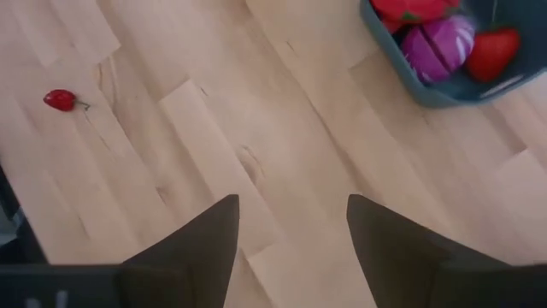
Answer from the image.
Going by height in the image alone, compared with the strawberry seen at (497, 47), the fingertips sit lower.
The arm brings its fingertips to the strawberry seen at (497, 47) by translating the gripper 7 in to the right, 2 in up and 6 in forward.
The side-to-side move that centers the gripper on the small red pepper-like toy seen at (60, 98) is 9 in to the left.
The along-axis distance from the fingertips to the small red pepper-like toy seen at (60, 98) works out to 8 in.
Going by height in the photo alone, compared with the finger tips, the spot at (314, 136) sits higher.
